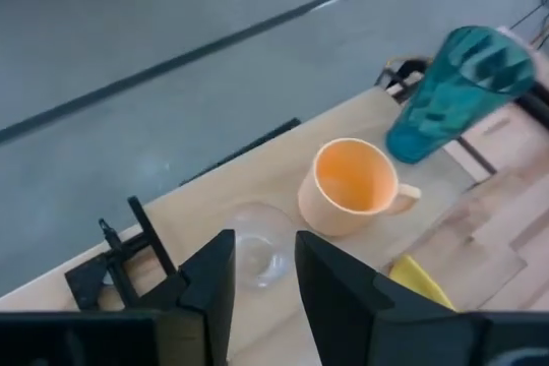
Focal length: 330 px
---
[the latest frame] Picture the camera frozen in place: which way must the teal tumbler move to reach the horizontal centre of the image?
Left
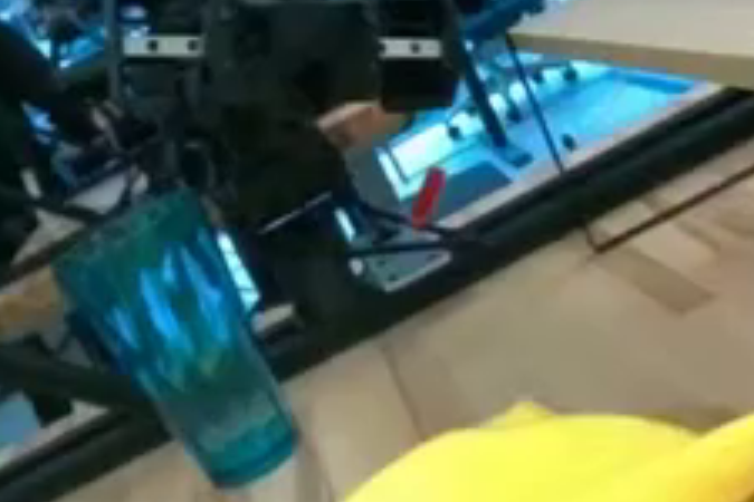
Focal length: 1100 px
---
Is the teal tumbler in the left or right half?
Left
